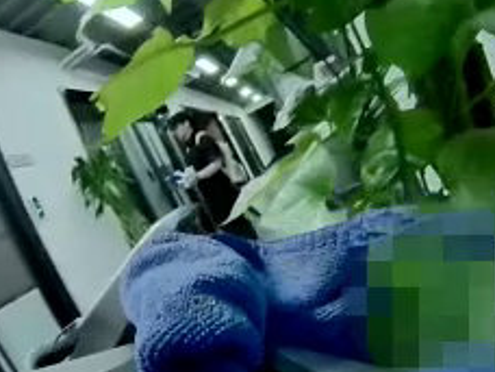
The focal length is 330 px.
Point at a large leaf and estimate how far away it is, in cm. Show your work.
Position in the image: (161, 59)
Endpoints: (103, 127), (184, 39)
Apparent span = sqrt((184 - 103)**2 + (127 - 39)**2) = 120 px
Physical span ~ 17.5 cm
Distance from the camera = focal length * physical span / apparent span = 330 * 17.5 / 120 = 48.1 cm
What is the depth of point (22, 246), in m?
2.416
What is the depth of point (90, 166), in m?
2.985
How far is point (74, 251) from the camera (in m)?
2.842
